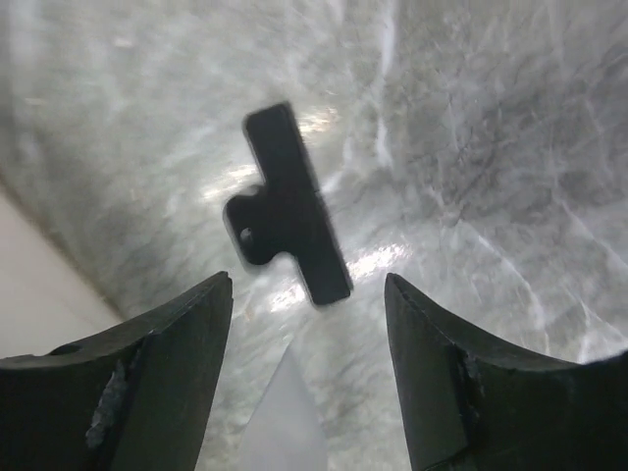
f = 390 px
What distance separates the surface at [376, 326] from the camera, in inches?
About 8.1 inches
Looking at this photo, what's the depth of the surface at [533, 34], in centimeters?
About 13.8 centimeters
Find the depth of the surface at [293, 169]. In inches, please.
About 7.2 inches
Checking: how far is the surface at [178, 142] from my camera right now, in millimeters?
About 200 millimeters
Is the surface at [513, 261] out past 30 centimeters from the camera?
No
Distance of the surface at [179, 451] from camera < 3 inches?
No
